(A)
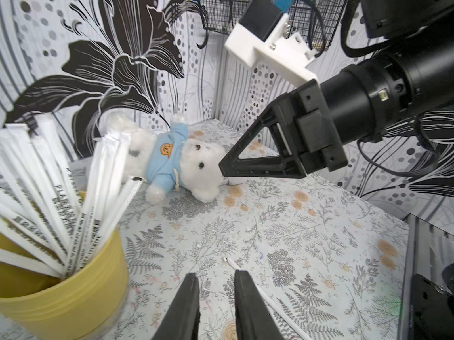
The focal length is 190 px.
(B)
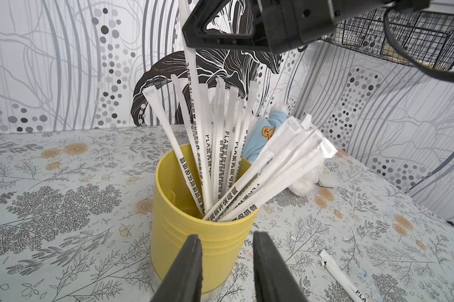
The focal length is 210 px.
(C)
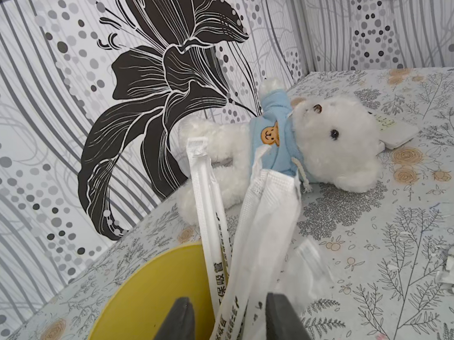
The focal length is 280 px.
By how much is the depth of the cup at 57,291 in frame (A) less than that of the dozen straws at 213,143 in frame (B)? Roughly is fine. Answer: 10 centimeters
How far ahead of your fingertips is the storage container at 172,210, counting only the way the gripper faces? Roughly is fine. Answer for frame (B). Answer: ~6 centimeters
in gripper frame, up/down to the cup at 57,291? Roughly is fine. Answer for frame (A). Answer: 6 centimeters down
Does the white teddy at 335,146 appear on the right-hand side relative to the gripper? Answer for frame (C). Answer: yes
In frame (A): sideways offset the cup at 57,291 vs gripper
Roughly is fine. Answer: 13 centimeters to the left
